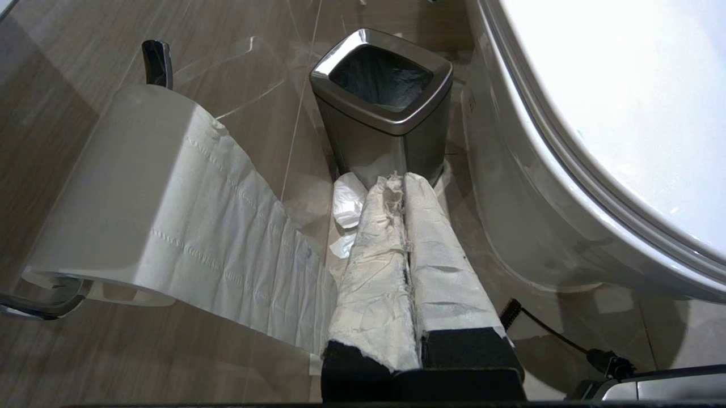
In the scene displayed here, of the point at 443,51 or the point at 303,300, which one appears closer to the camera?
the point at 303,300

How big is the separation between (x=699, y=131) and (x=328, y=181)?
2.169ft

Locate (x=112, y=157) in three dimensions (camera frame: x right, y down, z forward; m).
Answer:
(-0.119, -0.024, 0.171)

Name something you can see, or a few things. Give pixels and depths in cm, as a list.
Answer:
- toilet-paper roll [131, 186]: 16.8 cm

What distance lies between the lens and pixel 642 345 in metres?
0.633

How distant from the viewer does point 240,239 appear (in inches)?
9.39

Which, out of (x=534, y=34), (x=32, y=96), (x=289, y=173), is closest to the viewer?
(x=32, y=96)

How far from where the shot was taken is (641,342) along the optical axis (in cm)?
63.6

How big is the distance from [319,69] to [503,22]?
335 mm

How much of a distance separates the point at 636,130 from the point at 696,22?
163 millimetres

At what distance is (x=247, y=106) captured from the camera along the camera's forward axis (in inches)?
17.99

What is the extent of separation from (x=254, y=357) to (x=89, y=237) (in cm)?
35.9

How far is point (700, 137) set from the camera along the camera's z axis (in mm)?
325

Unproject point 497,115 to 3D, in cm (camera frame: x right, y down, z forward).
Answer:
(16.9, -12.0, 46.5)

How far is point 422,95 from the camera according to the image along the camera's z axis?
60.9cm

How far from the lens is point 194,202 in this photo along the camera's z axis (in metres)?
0.191

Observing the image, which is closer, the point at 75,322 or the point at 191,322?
the point at 75,322

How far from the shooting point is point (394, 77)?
28.24 inches
